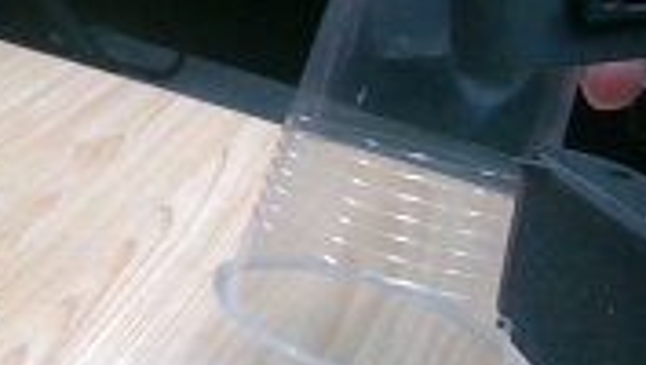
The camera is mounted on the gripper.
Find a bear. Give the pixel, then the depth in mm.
I can't answer that: there isn't a bear in the photo.
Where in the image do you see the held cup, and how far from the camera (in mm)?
(385, 184), 158 millimetres
